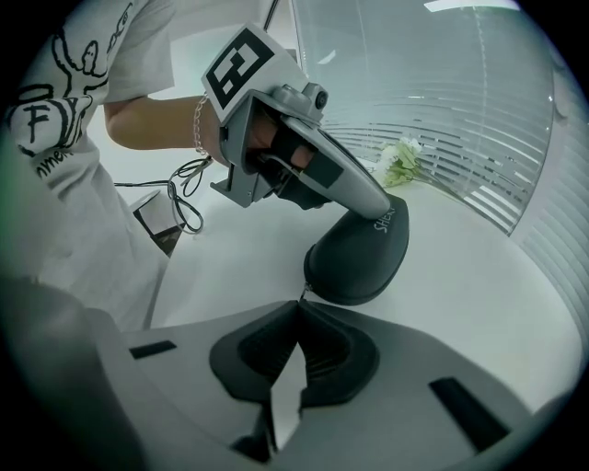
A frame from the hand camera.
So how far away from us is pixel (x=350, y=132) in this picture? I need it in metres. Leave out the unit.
0.523

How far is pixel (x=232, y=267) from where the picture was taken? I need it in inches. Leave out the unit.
8.4

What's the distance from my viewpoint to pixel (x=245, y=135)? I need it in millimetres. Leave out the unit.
85

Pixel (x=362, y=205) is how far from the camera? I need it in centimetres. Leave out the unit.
10.9

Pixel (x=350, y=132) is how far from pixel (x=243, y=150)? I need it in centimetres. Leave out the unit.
65.6

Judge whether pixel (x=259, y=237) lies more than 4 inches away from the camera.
yes

